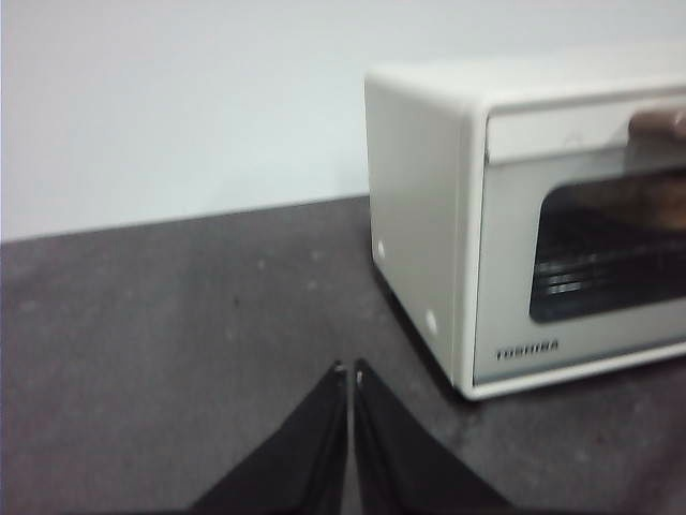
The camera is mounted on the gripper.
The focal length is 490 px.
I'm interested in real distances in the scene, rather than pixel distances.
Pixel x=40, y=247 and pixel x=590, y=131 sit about 662 millimetres from each other.
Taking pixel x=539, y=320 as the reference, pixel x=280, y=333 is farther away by 138 millimetres.
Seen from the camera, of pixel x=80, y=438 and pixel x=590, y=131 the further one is pixel x=80, y=438.
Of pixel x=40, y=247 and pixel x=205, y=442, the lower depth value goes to pixel x=205, y=442.
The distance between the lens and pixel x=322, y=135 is 700 millimetres.
